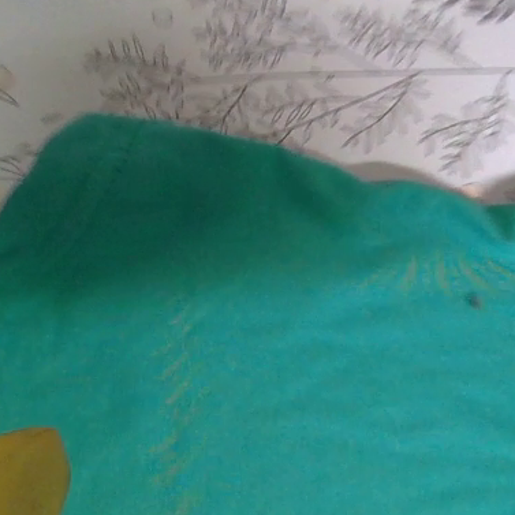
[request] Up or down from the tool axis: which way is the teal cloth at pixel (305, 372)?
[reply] down
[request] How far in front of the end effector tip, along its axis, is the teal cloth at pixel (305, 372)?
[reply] 68 mm
